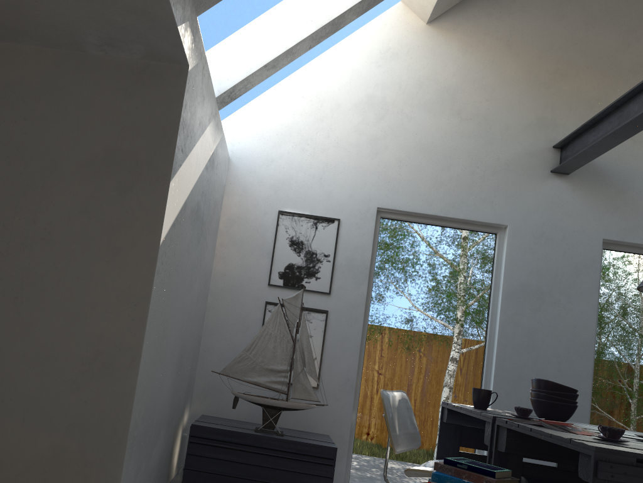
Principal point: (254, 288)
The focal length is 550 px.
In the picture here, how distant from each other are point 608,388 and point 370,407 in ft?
5.72

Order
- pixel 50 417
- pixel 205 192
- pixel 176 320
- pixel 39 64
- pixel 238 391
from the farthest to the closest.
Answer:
pixel 238 391 → pixel 205 192 → pixel 176 320 → pixel 39 64 → pixel 50 417

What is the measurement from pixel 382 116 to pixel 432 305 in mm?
1501

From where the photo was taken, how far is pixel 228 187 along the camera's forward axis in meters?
4.23

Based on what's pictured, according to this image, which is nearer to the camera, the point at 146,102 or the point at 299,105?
the point at 146,102

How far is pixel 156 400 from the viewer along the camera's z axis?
2.74m

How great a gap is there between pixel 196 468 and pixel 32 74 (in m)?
2.35

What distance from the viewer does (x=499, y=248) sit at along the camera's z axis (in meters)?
4.16

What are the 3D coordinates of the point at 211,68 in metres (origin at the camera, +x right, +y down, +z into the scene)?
(-0.24, -1.31, 3.29)

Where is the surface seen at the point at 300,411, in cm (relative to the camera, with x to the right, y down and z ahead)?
(33, 90, 402)

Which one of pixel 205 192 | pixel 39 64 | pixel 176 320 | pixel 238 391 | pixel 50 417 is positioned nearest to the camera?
pixel 50 417

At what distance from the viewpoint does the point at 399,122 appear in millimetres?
4240

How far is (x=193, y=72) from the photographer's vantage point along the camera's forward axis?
257 cm

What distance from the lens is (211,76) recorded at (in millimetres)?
3284

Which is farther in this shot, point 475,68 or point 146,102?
point 475,68

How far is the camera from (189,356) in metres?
3.66

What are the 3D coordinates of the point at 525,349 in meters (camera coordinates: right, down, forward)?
(1.99, 0.44, 4.01)

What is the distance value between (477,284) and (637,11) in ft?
8.18

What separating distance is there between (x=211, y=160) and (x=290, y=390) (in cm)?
174

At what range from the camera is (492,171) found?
4.17 m

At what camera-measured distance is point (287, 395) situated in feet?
11.8

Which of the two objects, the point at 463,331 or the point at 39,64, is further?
the point at 463,331

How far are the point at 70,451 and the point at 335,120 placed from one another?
124 inches
